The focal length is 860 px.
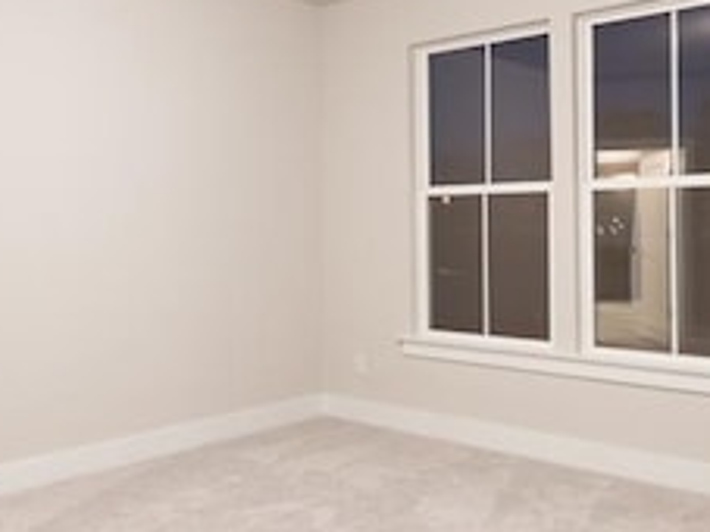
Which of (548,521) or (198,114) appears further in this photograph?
(198,114)

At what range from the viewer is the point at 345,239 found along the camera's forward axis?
18.9ft

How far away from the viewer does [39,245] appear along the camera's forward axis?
410 cm

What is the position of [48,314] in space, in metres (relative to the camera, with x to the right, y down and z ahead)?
(-1.58, 0.24, 4.16)

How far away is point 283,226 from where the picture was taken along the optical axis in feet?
18.3

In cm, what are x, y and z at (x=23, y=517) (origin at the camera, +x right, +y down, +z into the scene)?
(-148, 111, 362)

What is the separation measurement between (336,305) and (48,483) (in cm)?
234

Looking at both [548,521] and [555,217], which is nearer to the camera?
[548,521]

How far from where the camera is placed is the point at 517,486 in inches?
174

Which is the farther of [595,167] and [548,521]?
[595,167]

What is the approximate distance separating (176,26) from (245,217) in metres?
1.24

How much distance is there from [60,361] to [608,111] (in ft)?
10.4

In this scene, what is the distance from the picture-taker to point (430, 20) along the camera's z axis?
209 inches

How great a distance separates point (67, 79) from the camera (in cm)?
419

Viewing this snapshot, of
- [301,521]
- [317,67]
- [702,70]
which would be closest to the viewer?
[301,521]

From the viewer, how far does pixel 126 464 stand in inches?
178

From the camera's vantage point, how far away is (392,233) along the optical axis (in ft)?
18.2

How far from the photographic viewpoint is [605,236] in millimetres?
4867

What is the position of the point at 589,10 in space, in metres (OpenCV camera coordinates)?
(1.18, -1.35, 4.74)

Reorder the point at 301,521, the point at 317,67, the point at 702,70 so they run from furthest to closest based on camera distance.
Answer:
1. the point at 317,67
2. the point at 702,70
3. the point at 301,521

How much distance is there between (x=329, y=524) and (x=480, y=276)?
82.5 inches

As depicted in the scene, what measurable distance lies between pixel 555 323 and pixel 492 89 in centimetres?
142

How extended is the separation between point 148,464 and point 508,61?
3087 millimetres
